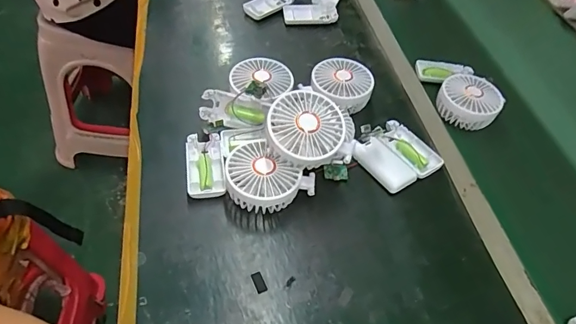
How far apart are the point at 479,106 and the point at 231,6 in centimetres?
45.1

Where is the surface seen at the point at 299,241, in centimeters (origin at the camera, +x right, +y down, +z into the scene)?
(1.4, 9.1, 47.1)

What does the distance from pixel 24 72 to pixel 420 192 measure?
141.8 centimetres

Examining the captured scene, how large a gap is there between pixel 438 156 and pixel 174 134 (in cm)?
35.8

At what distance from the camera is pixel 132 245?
44.3 cm

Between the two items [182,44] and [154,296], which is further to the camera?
[182,44]

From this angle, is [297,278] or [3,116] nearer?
[297,278]

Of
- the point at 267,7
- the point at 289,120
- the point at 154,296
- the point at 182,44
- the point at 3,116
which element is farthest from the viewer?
the point at 3,116

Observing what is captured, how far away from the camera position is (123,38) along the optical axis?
0.998 m

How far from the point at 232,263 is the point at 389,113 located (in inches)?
12.24

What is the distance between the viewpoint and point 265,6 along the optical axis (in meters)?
0.752

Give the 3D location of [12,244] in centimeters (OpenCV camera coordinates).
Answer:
(-42.1, 12.7, 62.3)

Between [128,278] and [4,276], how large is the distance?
313 mm

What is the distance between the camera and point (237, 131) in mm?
545

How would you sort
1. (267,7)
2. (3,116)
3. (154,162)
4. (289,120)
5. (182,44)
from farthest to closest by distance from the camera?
(3,116), (267,7), (182,44), (154,162), (289,120)

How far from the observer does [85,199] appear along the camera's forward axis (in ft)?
4.285

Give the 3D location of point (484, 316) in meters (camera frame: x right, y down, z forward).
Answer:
(0.205, 0.161, 0.429)

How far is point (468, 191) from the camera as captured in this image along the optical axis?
53.1cm

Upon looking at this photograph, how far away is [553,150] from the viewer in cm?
64.1

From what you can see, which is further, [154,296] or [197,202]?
[197,202]

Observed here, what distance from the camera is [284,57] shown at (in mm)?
675

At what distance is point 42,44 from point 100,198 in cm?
47.7

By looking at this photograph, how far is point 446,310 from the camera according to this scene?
1.415ft
